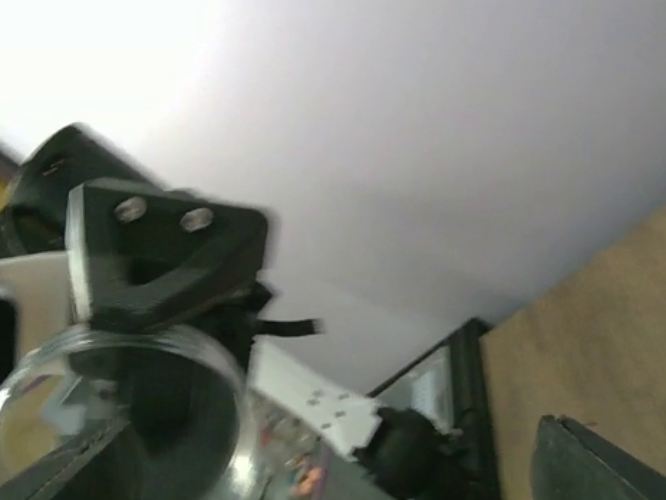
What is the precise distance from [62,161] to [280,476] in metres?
0.893

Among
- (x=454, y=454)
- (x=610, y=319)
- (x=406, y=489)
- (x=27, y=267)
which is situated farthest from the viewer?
(x=454, y=454)

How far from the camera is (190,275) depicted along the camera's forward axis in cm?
16.4

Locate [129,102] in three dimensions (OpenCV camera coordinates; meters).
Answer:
(-0.275, -0.199, 0.752)

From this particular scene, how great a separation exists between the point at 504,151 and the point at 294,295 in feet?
1.262

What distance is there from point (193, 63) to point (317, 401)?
1.478 ft

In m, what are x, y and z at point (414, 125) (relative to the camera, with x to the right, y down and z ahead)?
(0.105, -0.162, 0.730)

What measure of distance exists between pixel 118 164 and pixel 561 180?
24.34 inches

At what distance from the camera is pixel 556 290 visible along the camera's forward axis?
2.435ft

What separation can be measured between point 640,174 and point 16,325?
0.744 m

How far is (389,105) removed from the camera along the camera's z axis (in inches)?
28.33

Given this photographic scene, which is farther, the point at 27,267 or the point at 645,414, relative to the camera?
the point at 645,414

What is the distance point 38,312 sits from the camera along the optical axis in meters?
0.203

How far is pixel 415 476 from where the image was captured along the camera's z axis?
0.578 m

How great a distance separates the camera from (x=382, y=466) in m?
0.564

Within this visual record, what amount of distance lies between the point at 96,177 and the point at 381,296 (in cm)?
64.9

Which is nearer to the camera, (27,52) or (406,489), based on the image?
(406,489)

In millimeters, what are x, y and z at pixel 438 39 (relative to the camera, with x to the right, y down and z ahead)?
(127, -253, 672)

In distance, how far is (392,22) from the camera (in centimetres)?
66.6

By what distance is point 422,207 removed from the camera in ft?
2.588

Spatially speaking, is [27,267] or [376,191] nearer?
[27,267]

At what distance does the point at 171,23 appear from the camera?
0.692m

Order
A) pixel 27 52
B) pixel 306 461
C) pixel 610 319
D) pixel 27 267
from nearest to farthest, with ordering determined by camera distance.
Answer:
1. pixel 27 267
2. pixel 610 319
3. pixel 27 52
4. pixel 306 461
